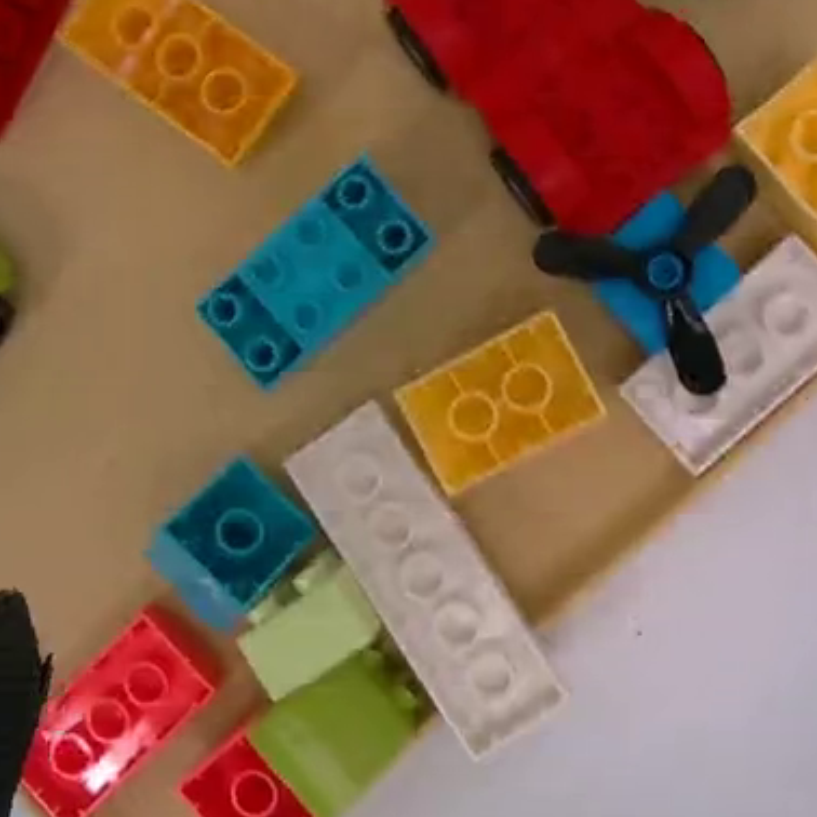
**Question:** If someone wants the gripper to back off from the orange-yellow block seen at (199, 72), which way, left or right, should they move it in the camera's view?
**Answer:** right

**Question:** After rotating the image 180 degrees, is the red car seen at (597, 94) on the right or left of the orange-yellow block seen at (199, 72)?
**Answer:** left

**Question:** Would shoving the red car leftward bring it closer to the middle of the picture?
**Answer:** yes

